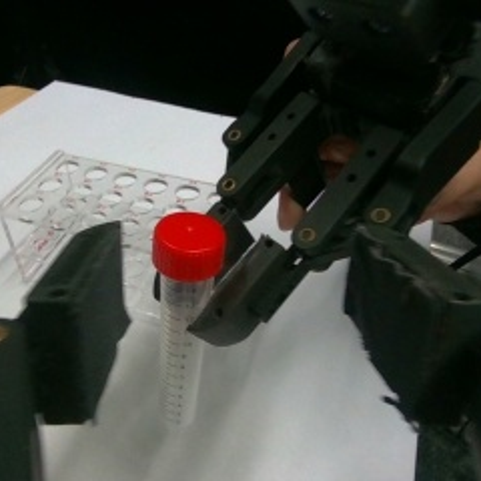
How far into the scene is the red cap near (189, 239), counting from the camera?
I'd say 128mm.
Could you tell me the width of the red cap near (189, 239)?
Around 20mm across.
